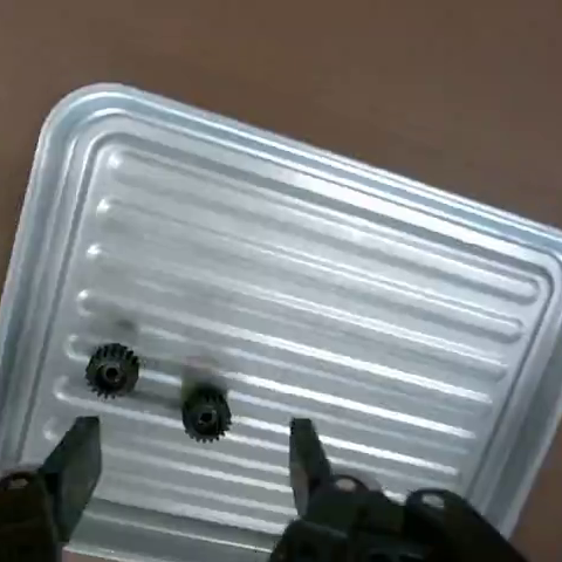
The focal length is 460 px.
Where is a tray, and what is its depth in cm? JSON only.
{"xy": [336, 293], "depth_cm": 20.2}
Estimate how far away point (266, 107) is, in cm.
18.9
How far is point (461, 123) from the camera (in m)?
0.196
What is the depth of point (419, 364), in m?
0.211
